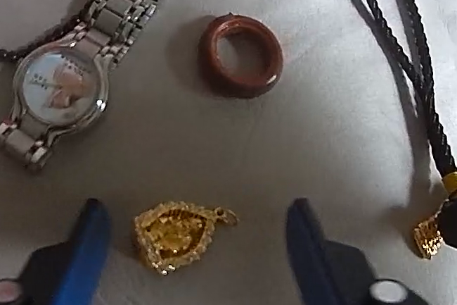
Input: Does a band rising from the image's bottom edge touch the gold pendant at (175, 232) before it touches the silver watch?
Output: yes
Input: Hit the silver watch sideways toward the farthest side edge of the frame. Which way is that, left or right?
Output: right
Input: From the camera's view, which side of the gold pendant should you push, left or right, to slide it away from the silver watch?
Output: left
